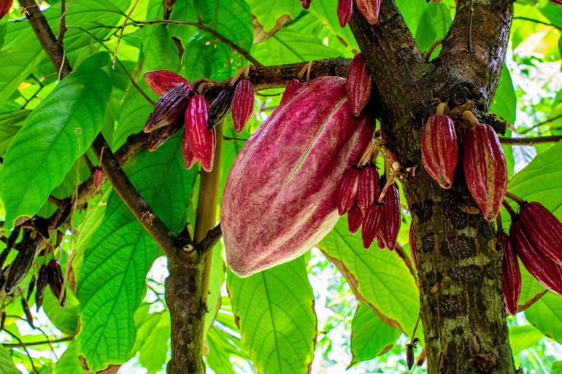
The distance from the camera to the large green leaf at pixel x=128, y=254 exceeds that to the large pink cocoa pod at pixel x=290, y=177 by 29.0 cm.
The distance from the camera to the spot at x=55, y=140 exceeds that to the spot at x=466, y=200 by 23.0 cm.
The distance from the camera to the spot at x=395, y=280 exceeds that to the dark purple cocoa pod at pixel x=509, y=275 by 52.6 cm.
